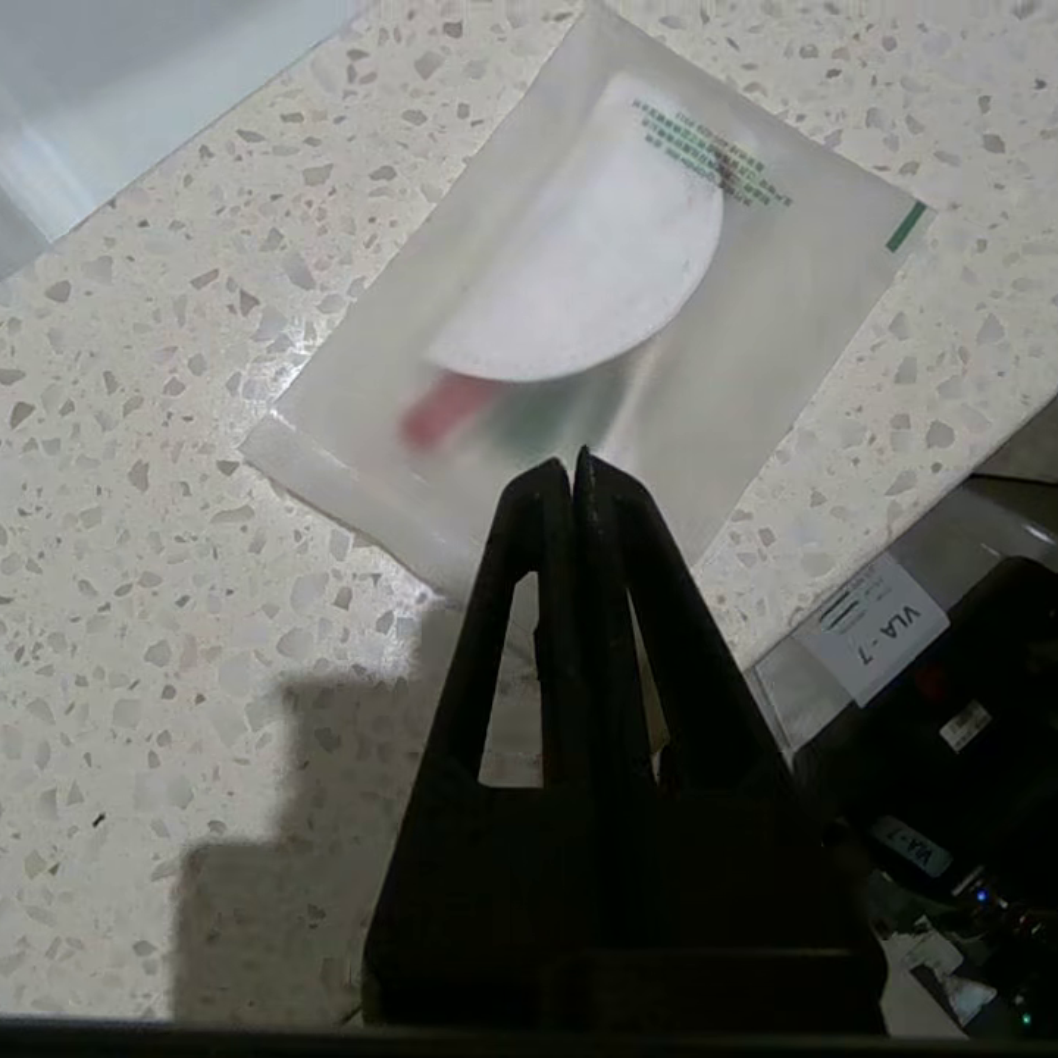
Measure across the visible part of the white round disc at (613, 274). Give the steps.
True size ~ 3.0 cm
Endpoints: (525, 214), (674, 316)
Apparent size = sqrt((674 - 525)**2 + (316 - 214)**2) = 181 px
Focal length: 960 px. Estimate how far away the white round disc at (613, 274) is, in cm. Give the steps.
Distance = focal length * true size / apparent size = 960 * 3.0 / 181 = 15.9 cm
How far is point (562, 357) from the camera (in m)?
0.16
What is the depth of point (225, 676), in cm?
14.9
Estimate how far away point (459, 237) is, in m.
0.16
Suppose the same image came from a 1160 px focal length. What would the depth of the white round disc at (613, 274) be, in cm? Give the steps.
Distance = focal length * true size / apparent size = 1160 * 3.0 / 181 = 19.2 cm
